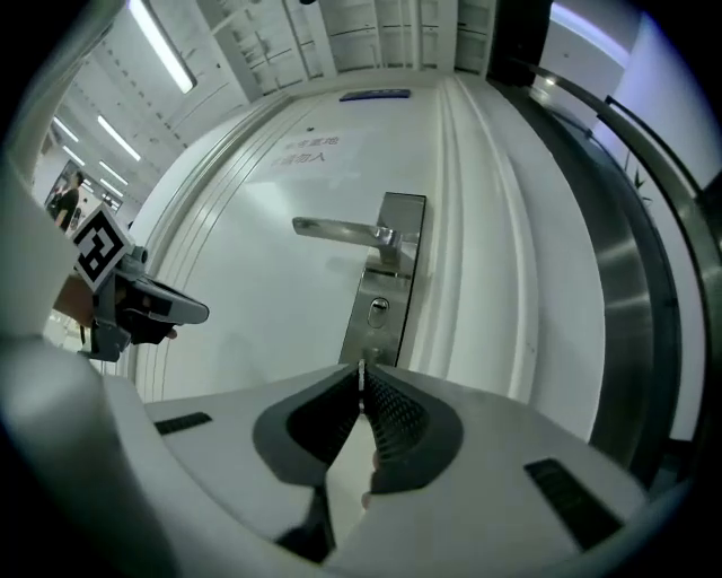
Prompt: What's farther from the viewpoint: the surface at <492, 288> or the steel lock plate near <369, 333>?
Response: the steel lock plate near <369, 333>

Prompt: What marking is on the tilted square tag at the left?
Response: It has a blocky black and white pattern.

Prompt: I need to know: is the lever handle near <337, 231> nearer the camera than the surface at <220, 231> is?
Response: yep

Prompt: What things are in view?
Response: A white door with a metal handle and lock plate, a second gripper with a marker, ceiling lights and a person in the background.

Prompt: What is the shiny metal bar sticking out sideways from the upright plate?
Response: A door handle

